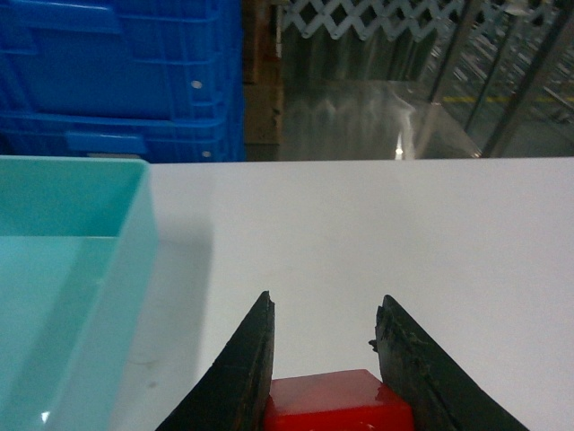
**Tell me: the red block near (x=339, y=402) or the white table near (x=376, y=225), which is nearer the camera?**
The red block

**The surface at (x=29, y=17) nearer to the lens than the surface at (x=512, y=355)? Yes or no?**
No

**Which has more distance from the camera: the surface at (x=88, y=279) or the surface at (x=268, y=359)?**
The surface at (x=88, y=279)

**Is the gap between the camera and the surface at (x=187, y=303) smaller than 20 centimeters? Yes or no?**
No

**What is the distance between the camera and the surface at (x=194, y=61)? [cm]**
44 centimeters

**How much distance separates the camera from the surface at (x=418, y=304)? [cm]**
37 centimeters

